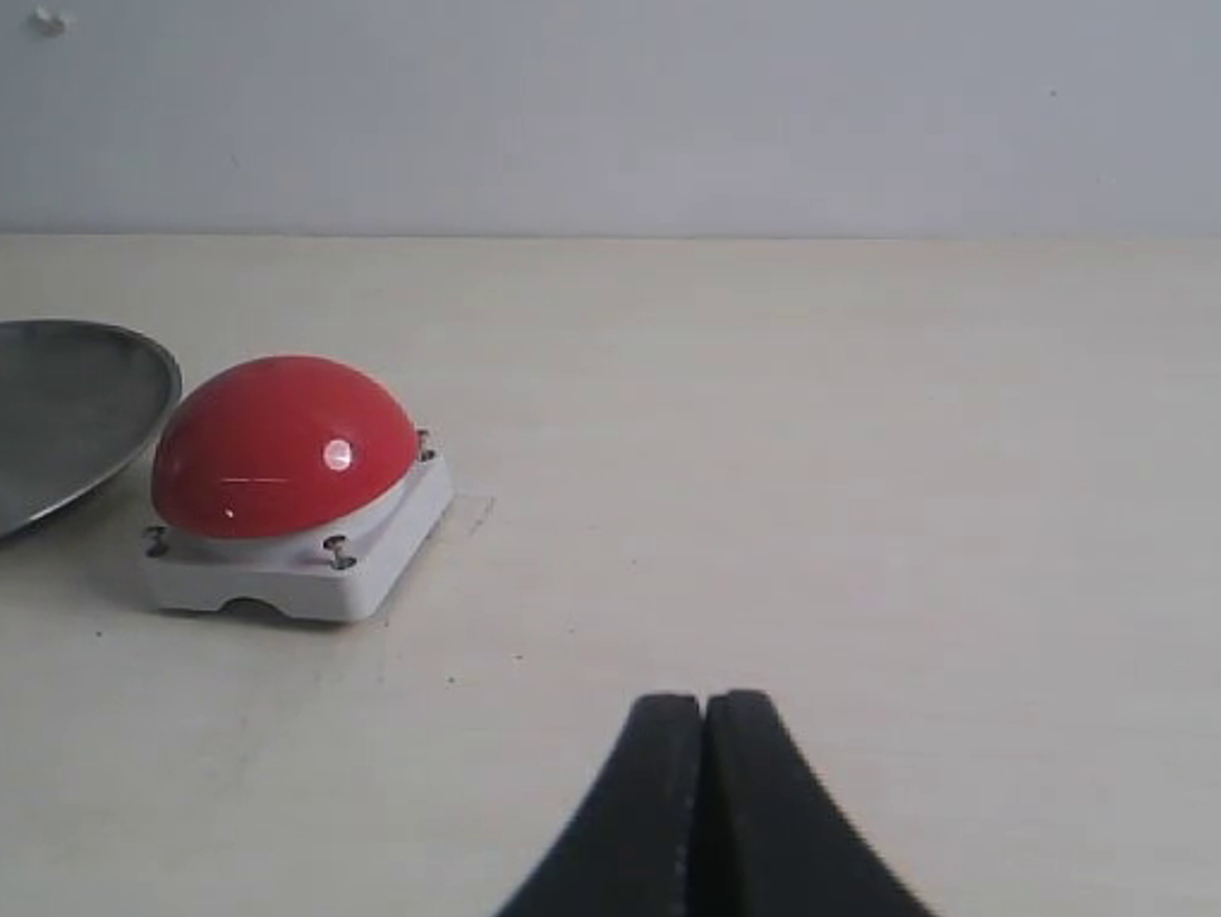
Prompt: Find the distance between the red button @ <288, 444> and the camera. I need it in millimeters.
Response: 398

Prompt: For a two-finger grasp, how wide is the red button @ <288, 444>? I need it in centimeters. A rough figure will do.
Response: 9

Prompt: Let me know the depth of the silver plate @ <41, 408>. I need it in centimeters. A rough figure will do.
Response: 55

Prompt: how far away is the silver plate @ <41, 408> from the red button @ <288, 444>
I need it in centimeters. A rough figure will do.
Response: 22

